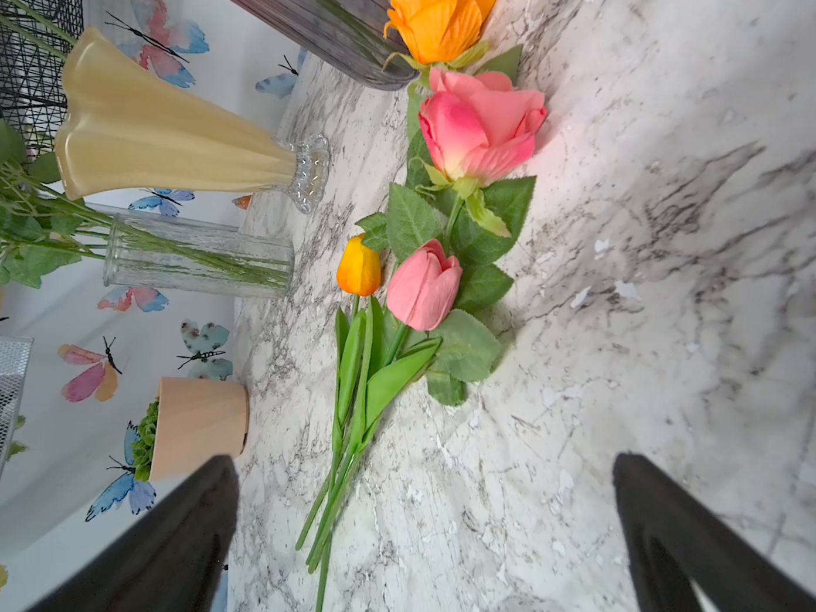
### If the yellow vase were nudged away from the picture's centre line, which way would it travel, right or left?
Left

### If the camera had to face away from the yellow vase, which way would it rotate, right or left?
Right

